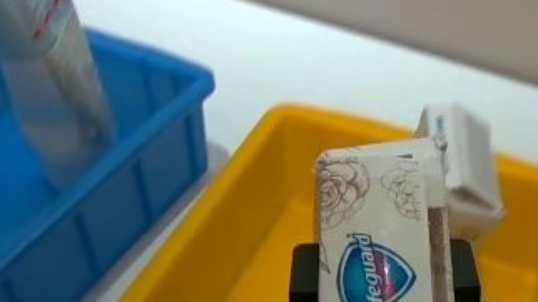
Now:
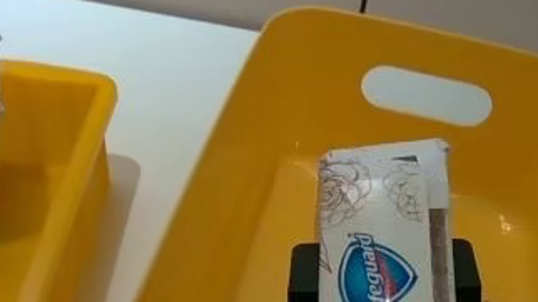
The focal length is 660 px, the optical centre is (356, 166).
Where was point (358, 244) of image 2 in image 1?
moved
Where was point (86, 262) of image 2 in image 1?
out of view
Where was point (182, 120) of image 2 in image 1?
out of view
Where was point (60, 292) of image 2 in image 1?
out of view
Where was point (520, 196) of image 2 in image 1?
out of view
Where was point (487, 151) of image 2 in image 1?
out of view
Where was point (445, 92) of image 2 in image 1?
out of view
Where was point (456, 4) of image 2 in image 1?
out of view
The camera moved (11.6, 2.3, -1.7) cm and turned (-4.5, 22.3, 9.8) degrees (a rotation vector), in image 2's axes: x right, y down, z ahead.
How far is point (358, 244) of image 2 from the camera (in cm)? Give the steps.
Same point in image 1: it moved, so can't triangulate
Depth by eye ≈ 15.1 cm
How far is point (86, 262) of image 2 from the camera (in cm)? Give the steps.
Same point in image 1: out of view, so can't triangulate
Depth by eye ≈ 36.6 cm
